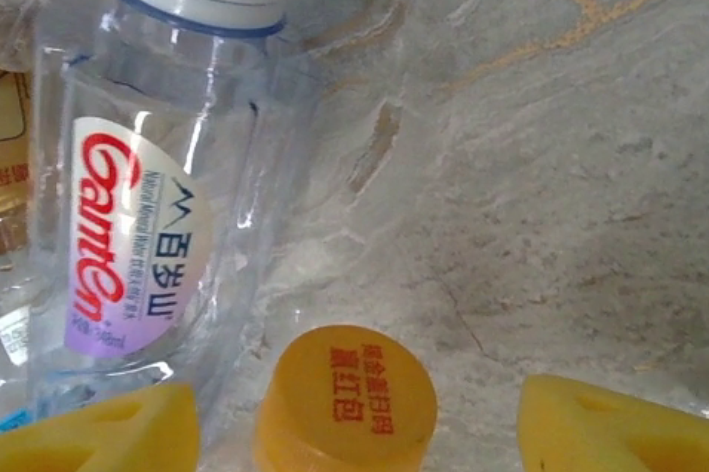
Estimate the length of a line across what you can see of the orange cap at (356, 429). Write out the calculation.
Real size ≈ 2.8 cm
Edges: (266, 398), (424, 453)
Apparent size = √((424 − 266)² + (453 − 398)²) = 167 px
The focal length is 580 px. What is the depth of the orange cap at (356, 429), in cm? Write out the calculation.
Distance from the camera = focal length × real size ÷ apparent size = 580 × 2.8 ÷ 167 = 9.7 cm
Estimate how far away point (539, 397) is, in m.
0.084
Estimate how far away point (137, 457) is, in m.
0.071
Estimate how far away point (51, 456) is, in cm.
7.1
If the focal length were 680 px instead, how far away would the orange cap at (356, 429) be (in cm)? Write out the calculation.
Distance from the camera = focal length × real size ÷ apparent size = 680 × 2.8 ÷ 167 = 11.4 cm
